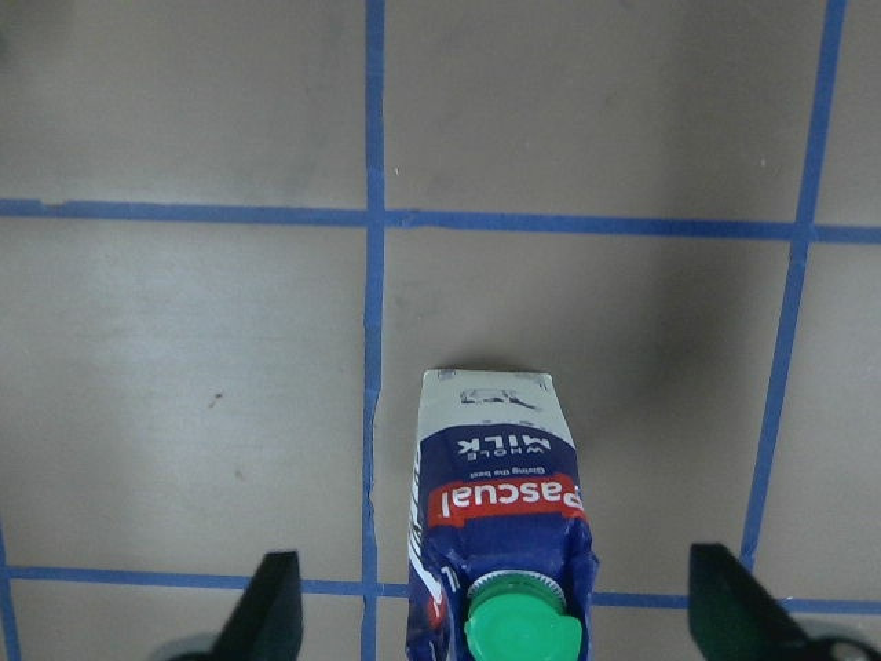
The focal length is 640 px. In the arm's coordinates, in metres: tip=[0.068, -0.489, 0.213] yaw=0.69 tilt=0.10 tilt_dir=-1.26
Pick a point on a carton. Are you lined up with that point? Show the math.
Carton: at (499, 504)
Spot straight below the gripper: (483, 433)
Offset right in the image ≈ 0.004 m
Offset up in the image ≈ -0.009 m
Image right, in the arm's axes = (cos(yaw), sin(yaw)) = (cos(0.69), sin(0.69)) = (0.771, 0.637)
Image up, in the arm's axes = (-sin(yaw), cos(yaw)) = (-0.637, 0.771)
Move = offset right * image right + offset up * image up = 0.004 * (0.771, 0.637) + (-0.009) * (-0.637, 0.771) = (0.009, -0.004) m
Goal = tip + move = (0.068, -0.489) + (0.009, -0.004) = (0.077, -0.493) m
Length of the move = sqrt(0.009^2 + (-0.004)^2) = 0.010 m
Lined up (within 0.02 m)? 0.010 < 0.02, so yes
